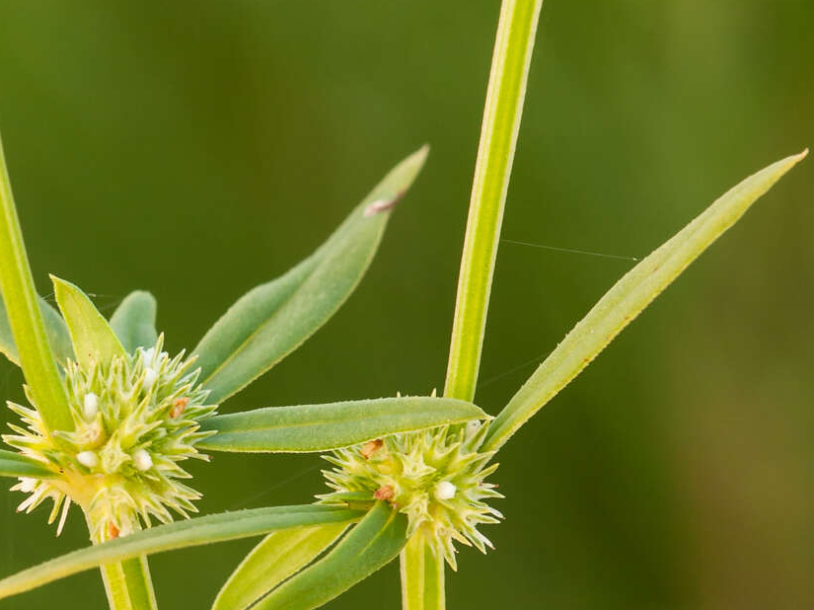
Input: What distance separates the pale green stalk at <424, 567> from the bristly flower head at <117, 441> in meters?
Output: 0.016 meters.
Input: how wide would u say the bristly flower head at <117, 441> is
Give it in meters.
Output: 0.009 meters.
